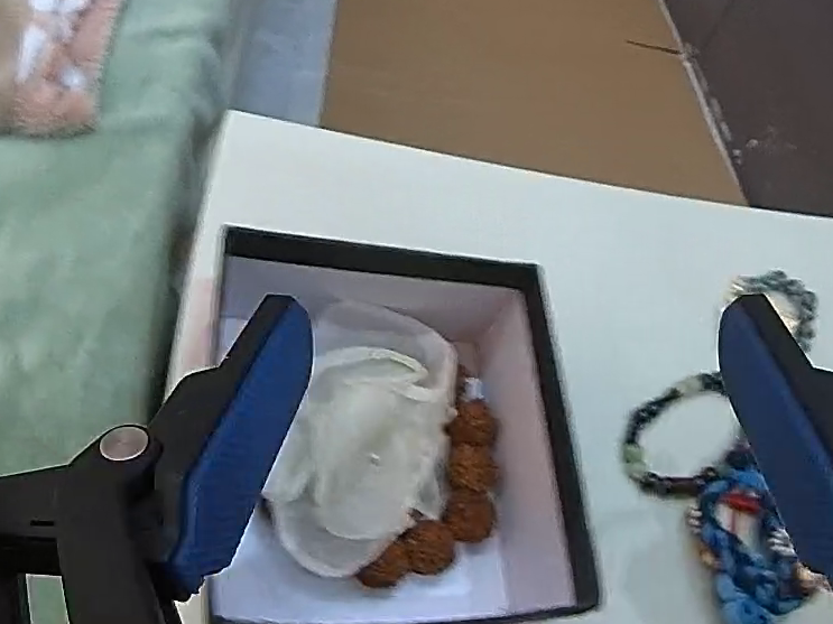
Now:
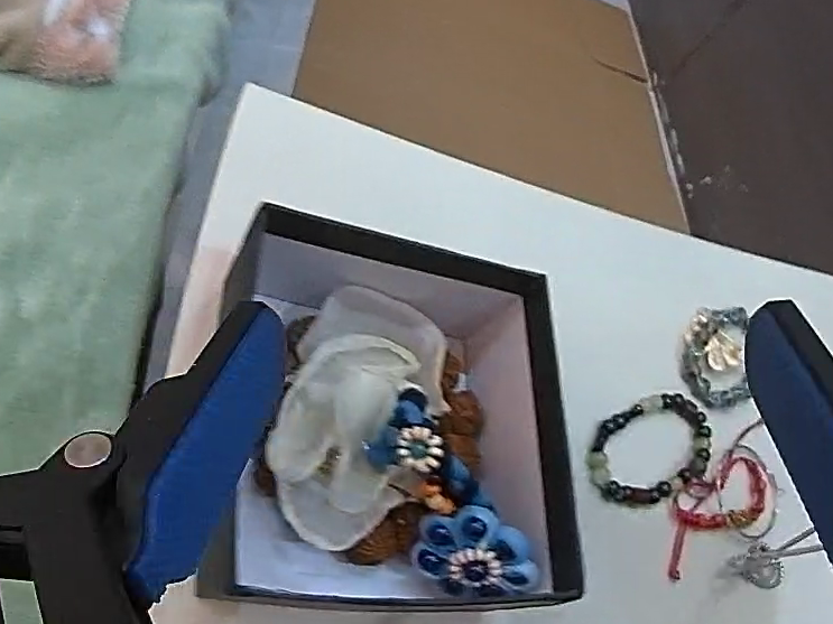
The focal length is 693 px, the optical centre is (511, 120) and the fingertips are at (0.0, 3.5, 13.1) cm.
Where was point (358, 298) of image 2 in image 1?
[347, 313]
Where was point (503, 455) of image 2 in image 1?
[518, 460]
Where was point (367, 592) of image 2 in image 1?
[376, 616]
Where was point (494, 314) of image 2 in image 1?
[496, 312]
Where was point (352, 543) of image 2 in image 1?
[358, 568]
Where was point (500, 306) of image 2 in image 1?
[500, 303]
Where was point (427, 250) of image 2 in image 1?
[411, 254]
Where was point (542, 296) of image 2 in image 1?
[536, 288]
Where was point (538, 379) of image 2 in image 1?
[544, 376]
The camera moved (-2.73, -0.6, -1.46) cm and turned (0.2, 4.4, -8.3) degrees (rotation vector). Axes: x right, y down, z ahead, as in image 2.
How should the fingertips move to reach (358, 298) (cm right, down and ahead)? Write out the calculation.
Same point in image 1: (347, 313)
Lens distortion: small
With the camera's turn undone = (347, 313) rotated by (-0.2, -4.4, 8.3) degrees = (262, 290)
Shift in x = 262 - 358 = -96 px
Pixels from centre = 262 - 511 = -249 px
Depth = (focal length · move right - pixels from centre · move ahead) / shift = (693 · (-2.73) - (-249) · (-1.46)) / (-96) = (-1891.89 - 363.54) / (-96) = -2255.43 / (-96) = 23.5 cm
Right of the camera ≈ -5.4 cm
Down from the camera ≈ 6.3 cm
From the fingertips = (right, down, depth) - fingertips = (-5.4, 6.3, 23.5) - (0.0, 3.5, 13.1) = (-5.4, 2.8, 10.4) cm
Would the fingertips close on that exact spot? no
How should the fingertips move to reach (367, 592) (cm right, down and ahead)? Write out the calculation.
Same point in image 1: (376, 616)
Lens distortion: too large to triangulate
Depth ≈ 18.1 cm
Right of the camera ≈ -4.6 cm
Down from the camera ≈ 15.1 cm
From the fingertips = (right, down, depth) - fingertips = (-4.6, 15.1, 18.1) - (0.0, 3.5, 13.1) = (-4.6, 11.6, 5.0) cm
Would the fingertips close on that exact spot? no
